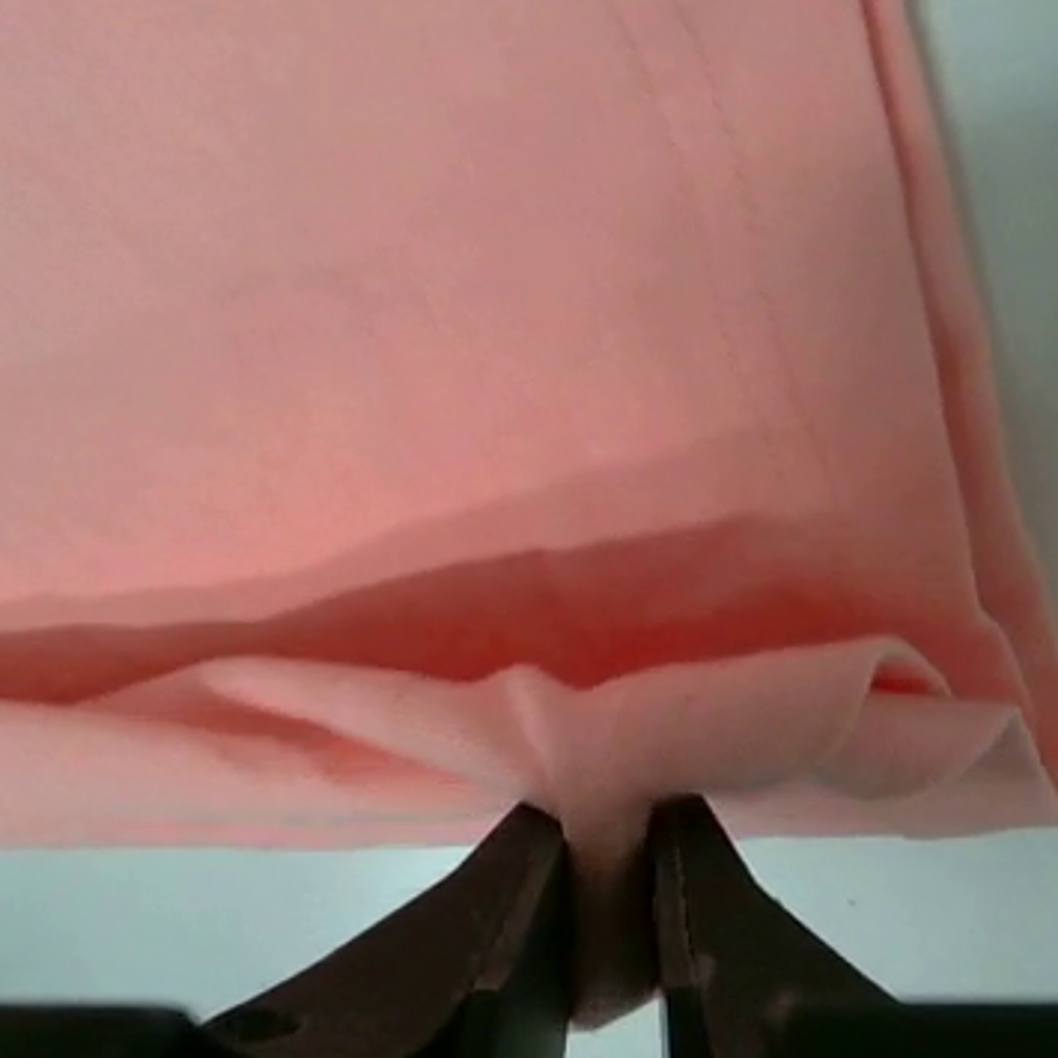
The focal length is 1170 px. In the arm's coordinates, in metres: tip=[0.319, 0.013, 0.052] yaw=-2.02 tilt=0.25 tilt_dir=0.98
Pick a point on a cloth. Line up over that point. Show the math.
Cloth: at (311, 400)
Where the gripper would land: (682, 623)
Error right in the picture ≈ -0.056 m
Error up in the picture ≈ 0.026 m
Picture right, in the arm's axes = (cos(yaw), sin(yaw)) = (cos(-2.02), sin(-2.02)) = (-0.434, -0.901)
Picture up, in the arm's axes = (-sin(yaw), cos(yaw)) = (0.901, -0.434)
Move = error right * picture right + error up * picture up = -0.056 * (-0.434, -0.901) + 0.026 * (0.901, -0.434) = (0.048, 0.039) m
New position = tip + move = (0.319, 0.013) + (0.048, 0.039) = (0.367, 0.052) m
Length of the move = sqrt(0.048^2 + 0.039^2) = 0.062 m
Lined up already (within 0.02 m)? 0.062 >= 0.02, so no
